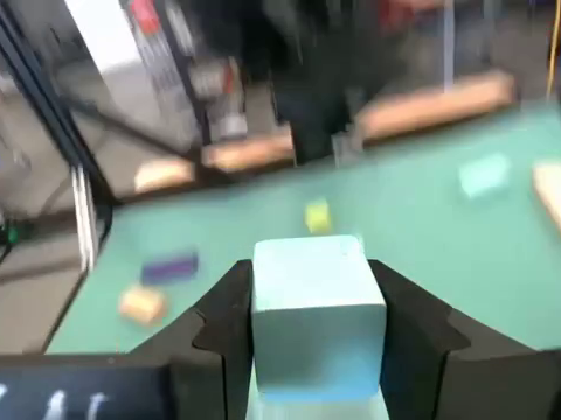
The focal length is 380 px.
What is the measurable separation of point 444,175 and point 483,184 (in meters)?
0.053

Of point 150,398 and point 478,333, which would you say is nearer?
point 150,398

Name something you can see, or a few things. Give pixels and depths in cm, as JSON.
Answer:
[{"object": "mint block", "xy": [317, 309], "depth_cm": 8.0}]

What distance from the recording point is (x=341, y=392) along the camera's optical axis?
0.295 ft

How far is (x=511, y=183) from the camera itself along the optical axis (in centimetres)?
47.5

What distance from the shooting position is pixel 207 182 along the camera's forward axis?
2.109 feet

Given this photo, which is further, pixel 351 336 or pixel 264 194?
pixel 264 194

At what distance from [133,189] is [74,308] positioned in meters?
0.250

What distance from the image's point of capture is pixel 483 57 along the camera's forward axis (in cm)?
304.1

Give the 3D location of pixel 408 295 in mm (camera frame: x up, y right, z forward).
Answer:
(-18, 27, 82)

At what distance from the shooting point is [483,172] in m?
0.501

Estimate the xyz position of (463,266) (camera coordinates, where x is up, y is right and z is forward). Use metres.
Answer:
(-0.058, 0.186, 0.391)

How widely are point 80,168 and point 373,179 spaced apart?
0.445 m

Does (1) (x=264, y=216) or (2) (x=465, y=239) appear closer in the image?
(2) (x=465, y=239)

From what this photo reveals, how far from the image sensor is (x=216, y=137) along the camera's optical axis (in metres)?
2.771

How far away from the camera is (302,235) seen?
490 mm

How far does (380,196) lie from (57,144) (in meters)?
0.472

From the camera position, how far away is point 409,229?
1.487 feet
